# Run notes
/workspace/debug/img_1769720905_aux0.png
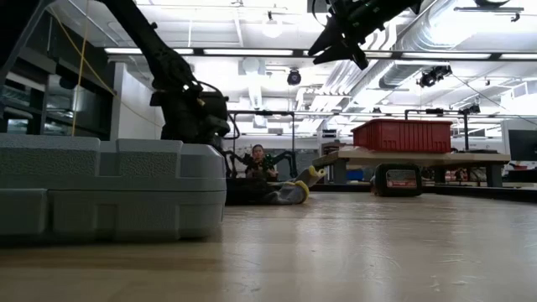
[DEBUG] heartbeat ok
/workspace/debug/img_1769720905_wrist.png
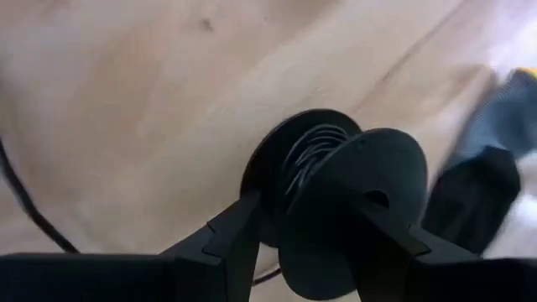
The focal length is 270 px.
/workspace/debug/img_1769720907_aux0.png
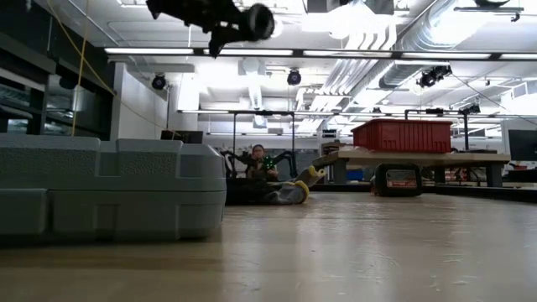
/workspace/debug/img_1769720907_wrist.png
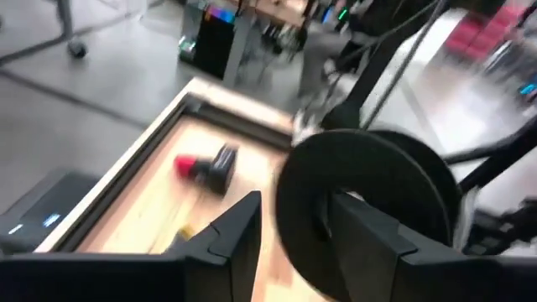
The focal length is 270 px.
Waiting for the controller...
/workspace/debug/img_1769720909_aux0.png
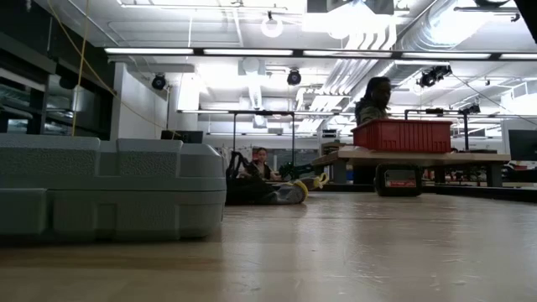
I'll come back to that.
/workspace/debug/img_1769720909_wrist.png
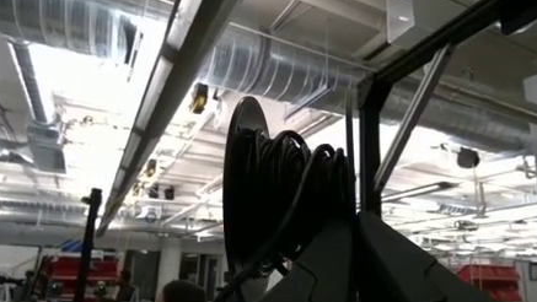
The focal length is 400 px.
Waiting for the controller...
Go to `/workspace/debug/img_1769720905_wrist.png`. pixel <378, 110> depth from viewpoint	12.8 centimetres.
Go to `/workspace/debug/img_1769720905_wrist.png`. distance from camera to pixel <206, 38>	8.1 centimetres.
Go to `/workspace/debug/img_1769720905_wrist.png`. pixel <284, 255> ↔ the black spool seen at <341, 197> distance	2.8 centimetres.
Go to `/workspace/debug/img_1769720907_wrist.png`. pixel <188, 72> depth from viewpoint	229.7 centimetres.
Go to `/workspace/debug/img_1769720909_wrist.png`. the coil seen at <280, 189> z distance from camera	11.5 centimetres.
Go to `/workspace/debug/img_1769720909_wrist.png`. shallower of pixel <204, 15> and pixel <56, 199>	Pixel <204, 15>.
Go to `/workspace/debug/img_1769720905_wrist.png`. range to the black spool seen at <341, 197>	9.3 centimetres.
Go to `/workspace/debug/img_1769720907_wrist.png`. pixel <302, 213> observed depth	10.9 centimetres.
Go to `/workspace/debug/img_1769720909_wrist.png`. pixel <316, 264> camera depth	7.2 centimetres.
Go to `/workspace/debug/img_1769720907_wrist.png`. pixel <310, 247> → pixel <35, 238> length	77.4 centimetres.
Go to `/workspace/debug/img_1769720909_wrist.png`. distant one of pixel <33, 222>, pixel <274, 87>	Pixel <33, 222>.
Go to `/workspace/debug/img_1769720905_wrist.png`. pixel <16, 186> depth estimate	7.2 centimetres.
